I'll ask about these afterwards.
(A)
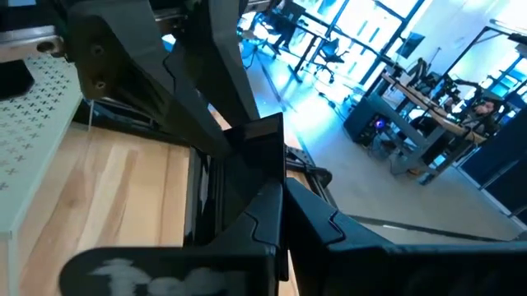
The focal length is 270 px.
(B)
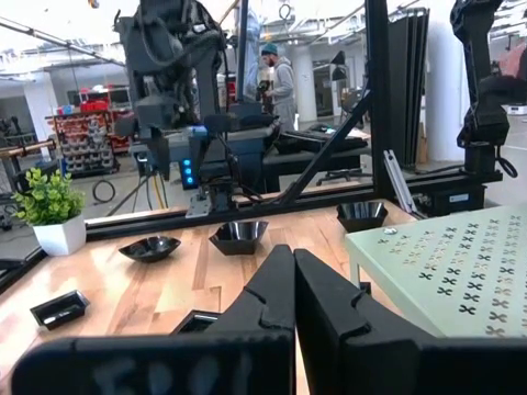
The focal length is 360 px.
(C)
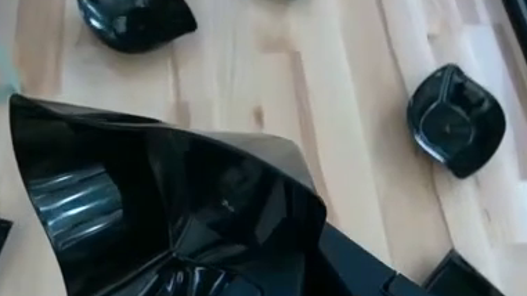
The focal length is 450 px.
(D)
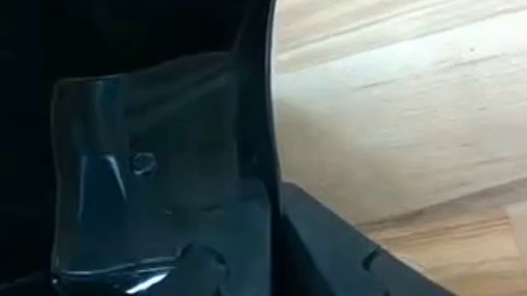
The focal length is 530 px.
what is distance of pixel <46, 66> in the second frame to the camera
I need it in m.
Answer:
4.15 meters or so.
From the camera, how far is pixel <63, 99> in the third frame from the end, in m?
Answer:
Its depth is about 4.28 meters.
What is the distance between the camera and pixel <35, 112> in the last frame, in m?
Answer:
I'd say 0.13 meters.
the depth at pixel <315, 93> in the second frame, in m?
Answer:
Close to 4.03 meters.
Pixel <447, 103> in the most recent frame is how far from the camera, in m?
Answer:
Approximately 0.12 meters.
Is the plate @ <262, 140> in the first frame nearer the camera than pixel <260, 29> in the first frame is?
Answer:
yes
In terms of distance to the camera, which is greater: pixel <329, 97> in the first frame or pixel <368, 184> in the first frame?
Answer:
Pixel <329, 97> in the first frame is the more distant one.
